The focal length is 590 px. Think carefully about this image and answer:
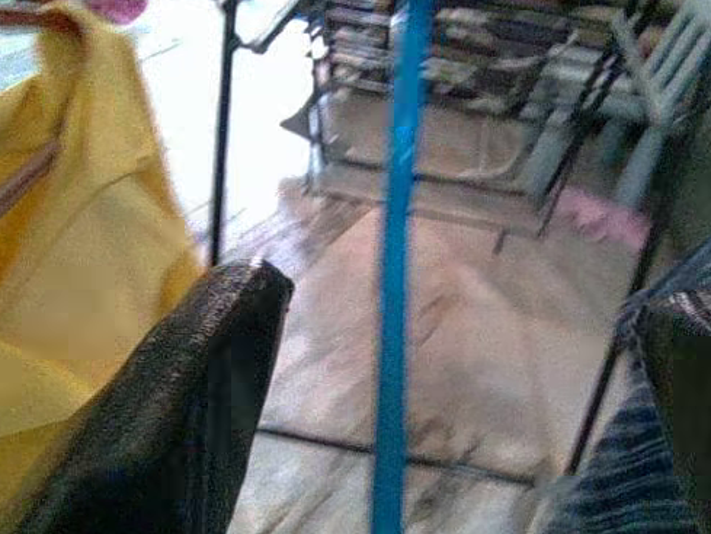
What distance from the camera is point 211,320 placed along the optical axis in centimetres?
7.4

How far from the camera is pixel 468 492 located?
87.1 centimetres

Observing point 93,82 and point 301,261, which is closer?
point 93,82

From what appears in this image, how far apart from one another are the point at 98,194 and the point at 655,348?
0.728 ft

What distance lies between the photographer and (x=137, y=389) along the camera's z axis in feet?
0.210

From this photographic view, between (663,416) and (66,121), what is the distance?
24.2cm

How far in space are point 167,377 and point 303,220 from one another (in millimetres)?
1231

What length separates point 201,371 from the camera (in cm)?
6.7

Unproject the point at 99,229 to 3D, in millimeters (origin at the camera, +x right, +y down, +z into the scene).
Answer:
(-105, -15, 251)

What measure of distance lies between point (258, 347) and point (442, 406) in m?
0.923

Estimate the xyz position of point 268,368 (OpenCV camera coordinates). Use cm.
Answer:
(-1.3, 1.6, 9.2)

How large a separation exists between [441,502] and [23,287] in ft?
2.464

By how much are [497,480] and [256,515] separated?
360mm

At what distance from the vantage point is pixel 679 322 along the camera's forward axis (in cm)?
8.6

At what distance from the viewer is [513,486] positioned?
880 millimetres

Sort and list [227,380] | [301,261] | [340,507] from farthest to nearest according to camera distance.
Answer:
[301,261] → [340,507] → [227,380]

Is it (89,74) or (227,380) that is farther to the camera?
(89,74)

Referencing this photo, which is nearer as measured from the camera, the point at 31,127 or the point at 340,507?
the point at 31,127

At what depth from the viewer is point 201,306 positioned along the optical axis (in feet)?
0.257

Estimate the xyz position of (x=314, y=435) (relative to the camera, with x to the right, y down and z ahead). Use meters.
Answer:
(-0.063, 0.261, 0.917)

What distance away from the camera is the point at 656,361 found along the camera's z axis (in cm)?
9.3

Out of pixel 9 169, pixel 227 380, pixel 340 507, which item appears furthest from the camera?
pixel 340 507

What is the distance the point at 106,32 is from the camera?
10.05 inches
